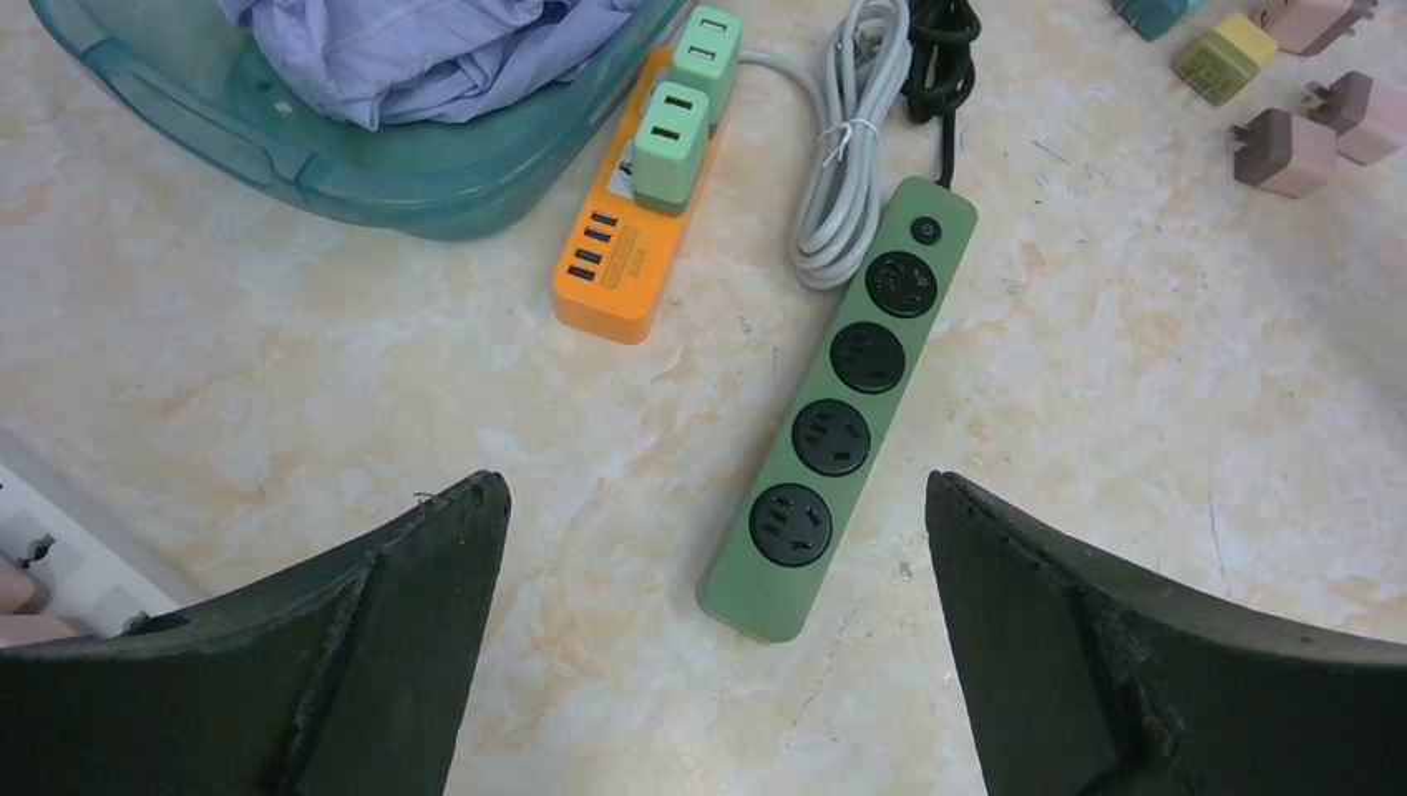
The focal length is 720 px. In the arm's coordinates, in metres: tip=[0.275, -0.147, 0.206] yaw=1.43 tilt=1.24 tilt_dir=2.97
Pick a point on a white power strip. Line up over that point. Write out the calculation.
White power strip: pixel (110, 581)
Where the gripper would land: (680, 589)
Gap right in the image ≈ -0.221 m
Gap up in the image ≈ -0.003 m
Image right, in the arm's axes = (cos(yaw), sin(yaw)) = (cos(1.43), sin(1.43)) = (0.140, 0.990)
Image up, in the arm's axes = (-sin(yaw), cos(yaw)) = (-0.990, 0.140)
Move = gap right × image right + gap up × image up = -0.221 × (0.140, 0.990) + (-0.003) × (-0.990, 0.140) = (-0.028, -0.219) m
Goal = tip + move = (0.275, -0.147) + (-0.028, -0.219) = (0.247, -0.366) m
Distance to move = √((-0.028)² + (-0.219)²) = 0.221 m
Lined up already (within 0.02 m)? 0.221 ≥ 0.02, so no
